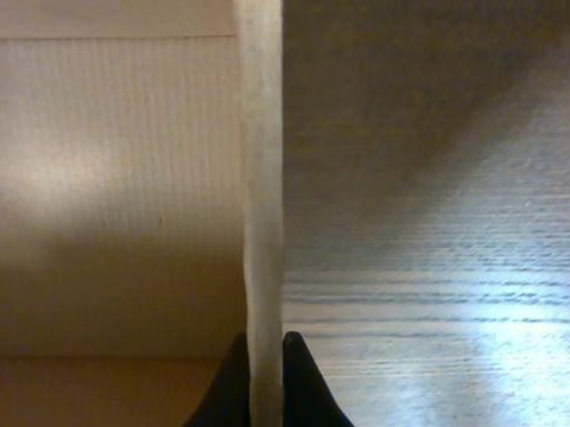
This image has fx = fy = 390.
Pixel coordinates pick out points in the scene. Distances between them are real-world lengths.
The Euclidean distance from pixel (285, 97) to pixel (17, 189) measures 0.129 m.
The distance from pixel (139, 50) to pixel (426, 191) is 0.141 m.
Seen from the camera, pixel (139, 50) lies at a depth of 0.158 m.
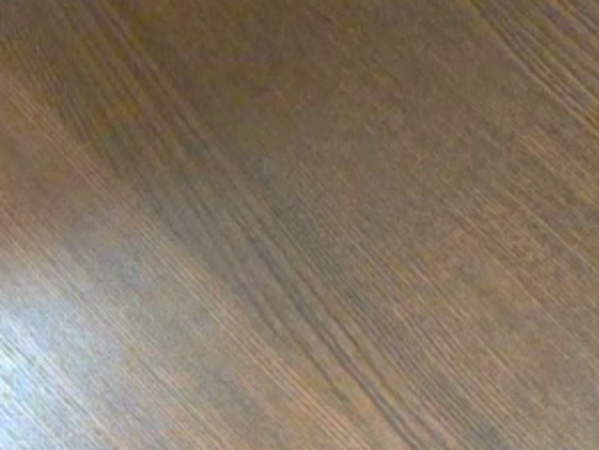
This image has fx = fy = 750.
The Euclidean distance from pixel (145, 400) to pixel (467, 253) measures 0.178 m.
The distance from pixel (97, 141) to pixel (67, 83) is 0.035 m.
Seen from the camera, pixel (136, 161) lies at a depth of 0.383 m.
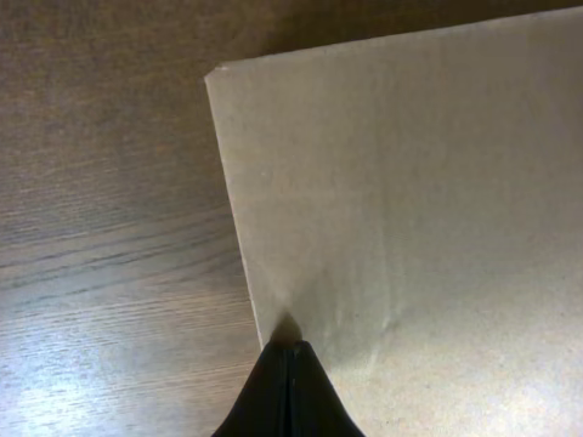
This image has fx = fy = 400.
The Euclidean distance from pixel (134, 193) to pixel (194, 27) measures 0.078 m.
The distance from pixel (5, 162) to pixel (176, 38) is 0.095 m.
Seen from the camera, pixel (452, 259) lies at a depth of 0.190 m.
